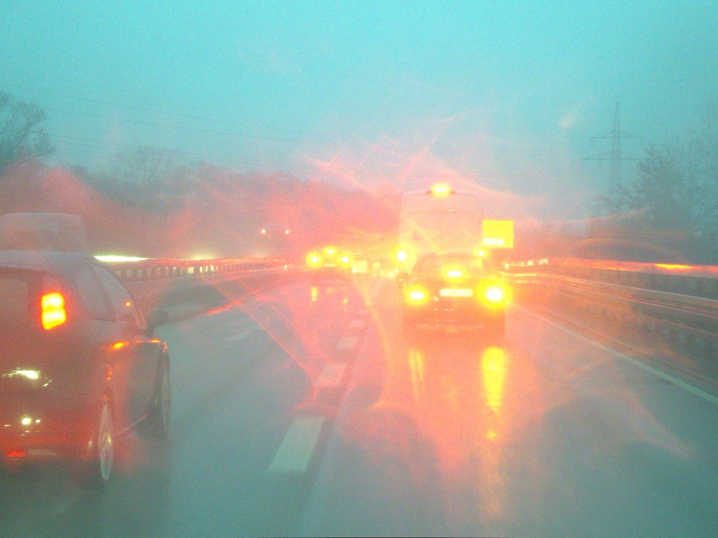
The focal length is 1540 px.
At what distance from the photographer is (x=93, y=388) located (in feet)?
25.6

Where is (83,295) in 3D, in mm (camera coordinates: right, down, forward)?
(-1399, 135, 7813)

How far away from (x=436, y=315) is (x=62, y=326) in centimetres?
1634

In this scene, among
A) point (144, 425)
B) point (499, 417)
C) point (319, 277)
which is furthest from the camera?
point (319, 277)

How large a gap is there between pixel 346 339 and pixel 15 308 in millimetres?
16345

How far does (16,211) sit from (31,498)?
56.7 inches

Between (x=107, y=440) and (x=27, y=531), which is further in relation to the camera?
(x=107, y=440)

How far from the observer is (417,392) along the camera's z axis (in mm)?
23982

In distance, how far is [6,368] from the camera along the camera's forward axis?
25.3ft

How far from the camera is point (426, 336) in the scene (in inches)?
947

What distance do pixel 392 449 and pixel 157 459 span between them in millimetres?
2202

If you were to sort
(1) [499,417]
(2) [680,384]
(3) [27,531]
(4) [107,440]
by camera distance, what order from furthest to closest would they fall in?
1. (1) [499,417]
2. (2) [680,384]
3. (4) [107,440]
4. (3) [27,531]

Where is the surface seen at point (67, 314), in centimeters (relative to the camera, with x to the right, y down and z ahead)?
(-148, 23, 783)

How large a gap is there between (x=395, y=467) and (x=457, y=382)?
1366 cm

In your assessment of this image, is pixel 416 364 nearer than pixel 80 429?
No

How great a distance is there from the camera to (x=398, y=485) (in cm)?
969

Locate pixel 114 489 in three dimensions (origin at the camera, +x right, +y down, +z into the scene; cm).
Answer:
(-144, 129, 906)

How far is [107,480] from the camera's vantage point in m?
7.97

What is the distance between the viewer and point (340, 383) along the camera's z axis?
1676cm

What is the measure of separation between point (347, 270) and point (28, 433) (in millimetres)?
58005

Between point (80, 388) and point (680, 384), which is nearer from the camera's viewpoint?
point (80, 388)

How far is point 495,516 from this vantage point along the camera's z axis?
8599 millimetres

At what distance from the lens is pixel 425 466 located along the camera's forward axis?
10.6 meters
